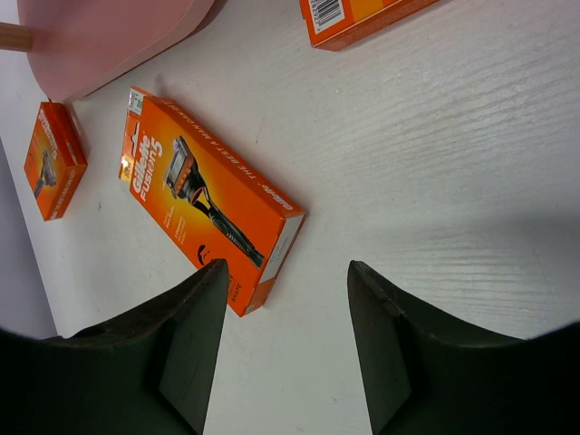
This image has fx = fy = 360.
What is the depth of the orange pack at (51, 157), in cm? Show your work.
Real span ~ 12.3 cm
Edge pixels: (37, 117), (68, 202)
Span in the image = sqrt((68 - 37)**2 + (202 - 117)**2) = 90 px
Distance = focal length * real span / span in the image = 360 * 12.3 / 90 = 49.2 cm
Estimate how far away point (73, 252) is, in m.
0.573
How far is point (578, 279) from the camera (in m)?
0.150
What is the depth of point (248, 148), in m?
0.263
